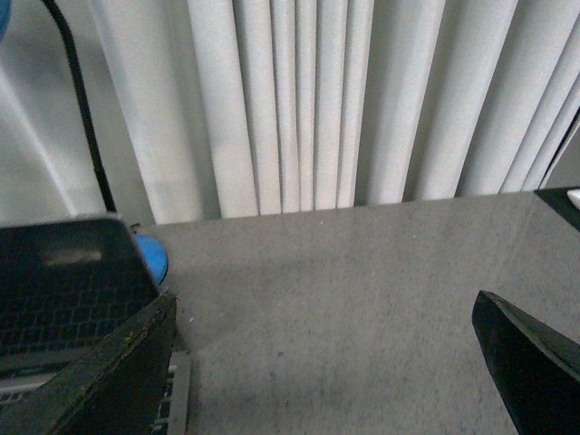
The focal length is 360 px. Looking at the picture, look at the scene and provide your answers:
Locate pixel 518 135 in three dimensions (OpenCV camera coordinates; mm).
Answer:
(332, -126, 521)

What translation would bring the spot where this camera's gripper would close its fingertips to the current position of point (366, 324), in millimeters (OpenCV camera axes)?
(78, 93, 304)

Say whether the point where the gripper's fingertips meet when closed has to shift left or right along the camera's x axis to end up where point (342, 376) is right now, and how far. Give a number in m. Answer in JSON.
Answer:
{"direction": "right", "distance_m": 0.043}

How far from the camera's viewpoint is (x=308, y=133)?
0.488m

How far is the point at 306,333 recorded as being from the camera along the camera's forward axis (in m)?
0.397

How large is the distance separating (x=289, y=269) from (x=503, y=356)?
39.4 cm

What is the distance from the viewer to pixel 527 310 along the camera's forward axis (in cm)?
41.7

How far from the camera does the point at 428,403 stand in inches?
13.12

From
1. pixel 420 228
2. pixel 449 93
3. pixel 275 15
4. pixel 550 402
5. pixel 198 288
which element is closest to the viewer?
pixel 550 402

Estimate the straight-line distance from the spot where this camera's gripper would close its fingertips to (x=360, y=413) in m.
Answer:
0.279

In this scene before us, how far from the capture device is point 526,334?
3.14 inches

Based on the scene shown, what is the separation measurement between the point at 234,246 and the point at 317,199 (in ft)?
0.497

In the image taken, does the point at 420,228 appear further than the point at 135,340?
Yes

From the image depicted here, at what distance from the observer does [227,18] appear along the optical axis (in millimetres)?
380

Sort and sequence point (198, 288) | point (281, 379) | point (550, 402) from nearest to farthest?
point (550, 402) → point (281, 379) → point (198, 288)

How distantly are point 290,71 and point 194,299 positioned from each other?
0.978 ft

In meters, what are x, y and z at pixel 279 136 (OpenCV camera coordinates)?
(-0.015, -0.116, 0.490)

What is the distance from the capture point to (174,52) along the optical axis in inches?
16.77

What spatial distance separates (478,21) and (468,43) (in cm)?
2.6

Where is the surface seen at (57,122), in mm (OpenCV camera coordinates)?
(-294, -125, 451)

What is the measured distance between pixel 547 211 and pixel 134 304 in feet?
1.998

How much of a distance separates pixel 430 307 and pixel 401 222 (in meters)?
0.165

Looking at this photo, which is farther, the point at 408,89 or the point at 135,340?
the point at 408,89

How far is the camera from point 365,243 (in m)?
0.516

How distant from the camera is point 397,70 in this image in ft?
1.532

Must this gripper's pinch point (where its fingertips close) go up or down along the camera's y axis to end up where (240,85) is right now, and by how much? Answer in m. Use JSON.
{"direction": "up", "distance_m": 0.186}

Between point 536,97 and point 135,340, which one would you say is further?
point 536,97
